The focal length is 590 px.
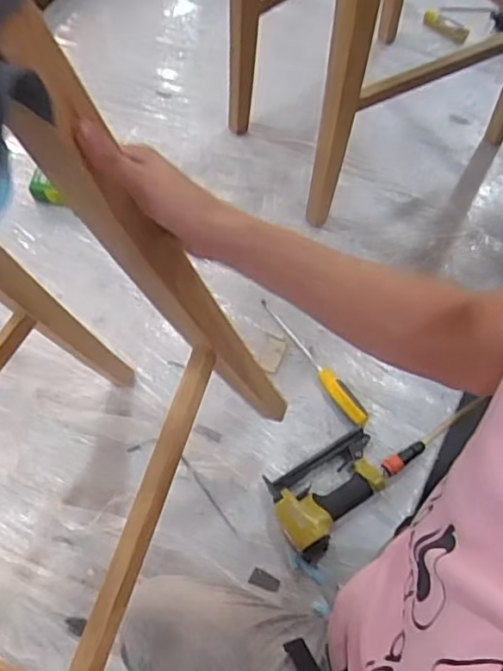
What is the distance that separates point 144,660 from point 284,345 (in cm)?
54.1

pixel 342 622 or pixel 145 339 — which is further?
pixel 145 339

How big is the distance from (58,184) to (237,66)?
724mm

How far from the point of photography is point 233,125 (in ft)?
3.96

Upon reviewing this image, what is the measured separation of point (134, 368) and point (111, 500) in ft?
0.75

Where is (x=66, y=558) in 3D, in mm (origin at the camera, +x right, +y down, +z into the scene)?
(-272, 329, 846)

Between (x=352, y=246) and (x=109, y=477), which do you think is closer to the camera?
(x=109, y=477)

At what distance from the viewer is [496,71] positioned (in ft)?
4.26

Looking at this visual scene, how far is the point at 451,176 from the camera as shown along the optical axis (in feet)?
3.97

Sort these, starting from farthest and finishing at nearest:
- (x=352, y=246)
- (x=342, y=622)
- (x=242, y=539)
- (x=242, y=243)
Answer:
1. (x=352, y=246)
2. (x=242, y=539)
3. (x=342, y=622)
4. (x=242, y=243)

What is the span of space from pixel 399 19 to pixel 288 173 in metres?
0.49

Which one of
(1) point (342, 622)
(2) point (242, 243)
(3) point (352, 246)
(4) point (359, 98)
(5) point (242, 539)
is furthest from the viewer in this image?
(3) point (352, 246)

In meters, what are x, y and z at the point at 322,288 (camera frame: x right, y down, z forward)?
(0.060, -0.038, 0.497)

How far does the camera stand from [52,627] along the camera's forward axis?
2.598ft

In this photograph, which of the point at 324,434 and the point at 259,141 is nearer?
the point at 324,434

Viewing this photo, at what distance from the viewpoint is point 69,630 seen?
0.79 metres

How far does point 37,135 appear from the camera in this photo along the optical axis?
44.5cm

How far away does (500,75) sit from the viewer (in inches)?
51.47

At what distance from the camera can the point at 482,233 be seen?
1128 millimetres

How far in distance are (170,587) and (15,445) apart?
36.5 centimetres

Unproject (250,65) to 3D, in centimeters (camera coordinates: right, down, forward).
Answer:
(-0.1, -48.3, 111.8)

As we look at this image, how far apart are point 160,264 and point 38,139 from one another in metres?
0.14

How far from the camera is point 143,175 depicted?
467mm
